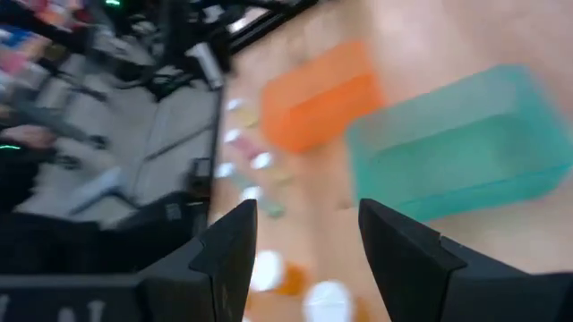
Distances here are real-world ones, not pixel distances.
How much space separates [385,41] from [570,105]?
11.04 inches

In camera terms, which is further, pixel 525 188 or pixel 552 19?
pixel 552 19

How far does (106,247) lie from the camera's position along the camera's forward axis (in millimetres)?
550

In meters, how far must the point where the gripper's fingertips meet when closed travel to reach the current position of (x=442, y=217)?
0.266

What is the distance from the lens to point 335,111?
0.405 meters

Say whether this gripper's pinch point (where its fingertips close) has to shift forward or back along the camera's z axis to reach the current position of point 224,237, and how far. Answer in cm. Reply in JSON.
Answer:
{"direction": "back", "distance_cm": 3.8}

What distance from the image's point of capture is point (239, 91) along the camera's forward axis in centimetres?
66.9

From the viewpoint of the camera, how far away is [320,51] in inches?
22.89

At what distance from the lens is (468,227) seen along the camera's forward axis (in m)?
0.299

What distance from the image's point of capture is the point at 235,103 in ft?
1.797

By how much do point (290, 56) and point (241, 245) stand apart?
0.608m

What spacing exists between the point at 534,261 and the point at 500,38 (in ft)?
0.970

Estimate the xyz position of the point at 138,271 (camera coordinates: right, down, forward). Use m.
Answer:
(-0.288, 0.214, 0.558)

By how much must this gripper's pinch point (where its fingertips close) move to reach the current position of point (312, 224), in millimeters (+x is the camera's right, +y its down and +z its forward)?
(25, 68, 291)

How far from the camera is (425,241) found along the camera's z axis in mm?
72

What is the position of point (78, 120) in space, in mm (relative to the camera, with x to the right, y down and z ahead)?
(-2239, -445, 3082)

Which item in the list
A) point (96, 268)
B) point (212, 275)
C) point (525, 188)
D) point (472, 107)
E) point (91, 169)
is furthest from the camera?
point (91, 169)

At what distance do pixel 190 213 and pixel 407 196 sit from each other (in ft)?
1.269

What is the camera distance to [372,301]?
31.1cm

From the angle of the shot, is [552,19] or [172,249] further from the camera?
[172,249]

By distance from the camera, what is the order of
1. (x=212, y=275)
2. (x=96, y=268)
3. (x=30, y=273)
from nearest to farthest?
(x=212, y=275)
(x=30, y=273)
(x=96, y=268)

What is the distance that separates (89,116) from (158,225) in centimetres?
328.5

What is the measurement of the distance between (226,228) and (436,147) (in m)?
0.352

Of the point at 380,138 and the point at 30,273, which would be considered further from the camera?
the point at 30,273

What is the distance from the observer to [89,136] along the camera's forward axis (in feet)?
9.136

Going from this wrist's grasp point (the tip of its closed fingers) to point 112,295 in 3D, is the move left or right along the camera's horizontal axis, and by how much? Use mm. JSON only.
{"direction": "left", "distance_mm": 31}

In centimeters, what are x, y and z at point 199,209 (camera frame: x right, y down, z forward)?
(-16.2, 8.9, 53.6)
